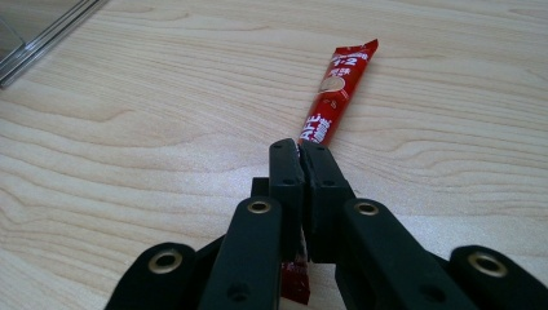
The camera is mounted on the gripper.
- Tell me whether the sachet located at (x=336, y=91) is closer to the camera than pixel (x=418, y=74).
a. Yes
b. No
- a.
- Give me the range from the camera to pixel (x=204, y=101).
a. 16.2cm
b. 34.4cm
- a.
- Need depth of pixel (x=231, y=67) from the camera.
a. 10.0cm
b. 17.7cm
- b.
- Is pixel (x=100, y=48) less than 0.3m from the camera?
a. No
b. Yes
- b.
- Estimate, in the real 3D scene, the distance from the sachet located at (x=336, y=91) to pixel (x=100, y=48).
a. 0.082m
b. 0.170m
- b.
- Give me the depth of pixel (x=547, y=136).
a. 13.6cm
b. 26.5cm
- a.
